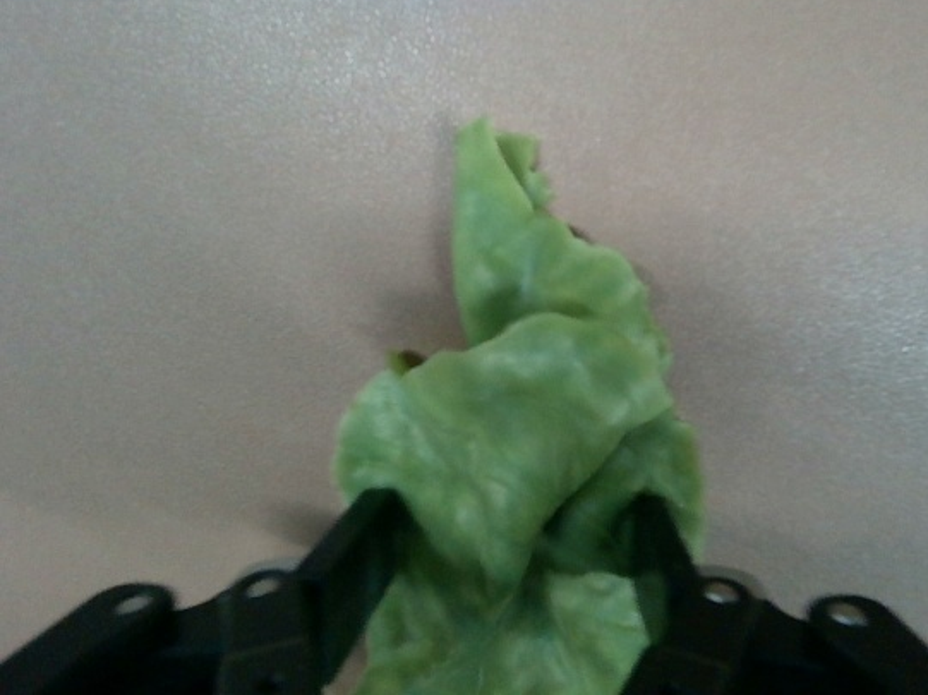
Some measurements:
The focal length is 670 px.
Query: Estimate the gripper-frame move that brings the fingertips to the crinkled green leaf @ [524, 438]. Report lengths in inches.
Result: 0.2 inches right, 1.5 inches up and 1.5 inches back
